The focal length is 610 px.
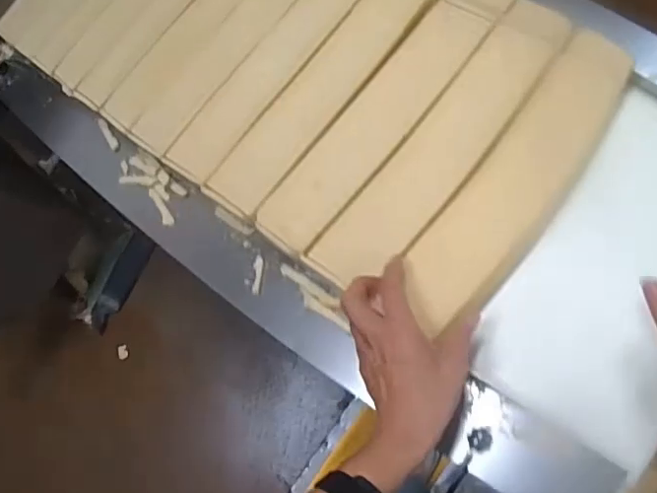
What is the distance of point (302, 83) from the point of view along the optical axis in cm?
68.2

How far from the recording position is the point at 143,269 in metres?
1.80

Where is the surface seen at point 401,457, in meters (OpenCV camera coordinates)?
(0.053, 0.164, 0.454)

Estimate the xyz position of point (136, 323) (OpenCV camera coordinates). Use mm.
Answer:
(-590, 200, 1759)

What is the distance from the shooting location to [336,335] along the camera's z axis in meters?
0.61

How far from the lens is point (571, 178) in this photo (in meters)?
0.58

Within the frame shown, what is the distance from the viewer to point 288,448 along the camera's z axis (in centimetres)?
157.4

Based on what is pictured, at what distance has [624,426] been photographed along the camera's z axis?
0.51m

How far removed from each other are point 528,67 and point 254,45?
331 millimetres

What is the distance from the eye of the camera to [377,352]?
0.51 metres

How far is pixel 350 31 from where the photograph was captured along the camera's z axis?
2.261 ft

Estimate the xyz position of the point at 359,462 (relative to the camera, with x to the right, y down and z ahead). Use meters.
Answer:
(0.019, 0.168, 0.460)

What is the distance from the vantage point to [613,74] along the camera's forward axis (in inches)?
23.42
